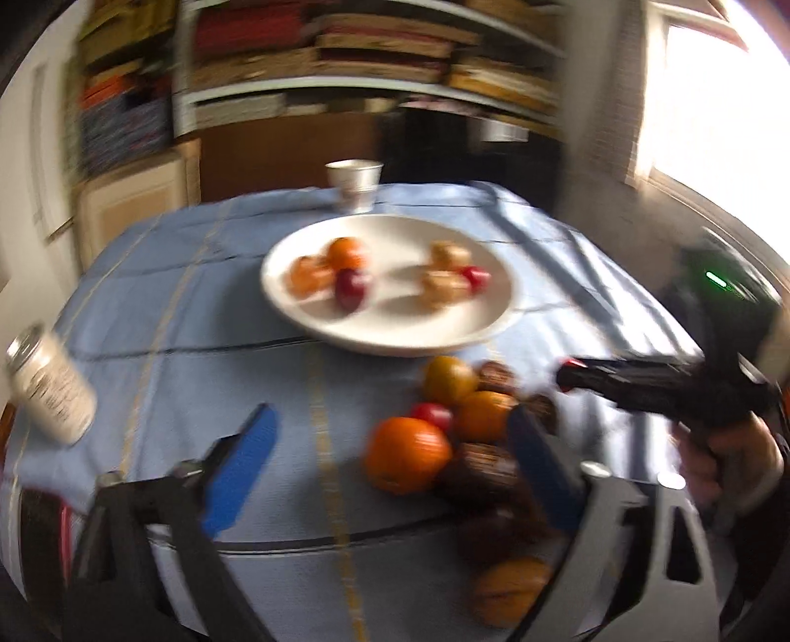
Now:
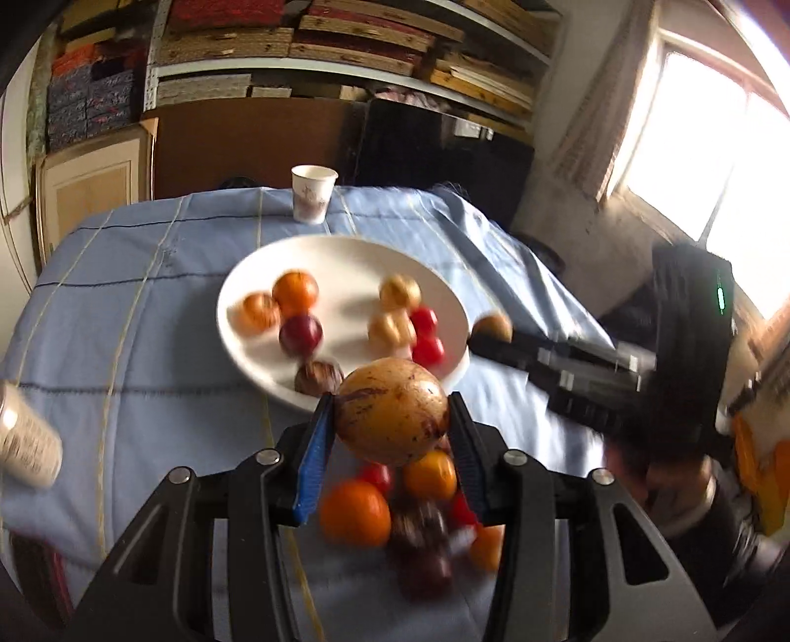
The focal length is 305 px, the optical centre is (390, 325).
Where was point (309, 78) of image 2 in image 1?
[336, 94]
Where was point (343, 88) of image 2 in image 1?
[371, 100]
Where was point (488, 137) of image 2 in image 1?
[519, 139]
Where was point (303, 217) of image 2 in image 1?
[347, 207]
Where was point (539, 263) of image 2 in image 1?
[583, 241]
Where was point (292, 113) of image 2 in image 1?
[324, 128]
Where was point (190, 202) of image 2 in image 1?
[235, 204]
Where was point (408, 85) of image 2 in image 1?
[433, 92]
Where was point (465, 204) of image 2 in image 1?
[506, 194]
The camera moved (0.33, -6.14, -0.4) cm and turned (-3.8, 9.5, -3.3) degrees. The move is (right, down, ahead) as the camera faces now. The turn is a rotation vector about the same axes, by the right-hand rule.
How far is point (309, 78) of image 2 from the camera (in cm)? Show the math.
In image 1: (336, 94)
Lens distortion: too large to triangulate
Estimated depth ≈ 94.8 cm
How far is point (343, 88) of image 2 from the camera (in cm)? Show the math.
In image 1: (371, 100)
Lens distortion: too large to triangulate
Estimated depth ≈ 99.7 cm
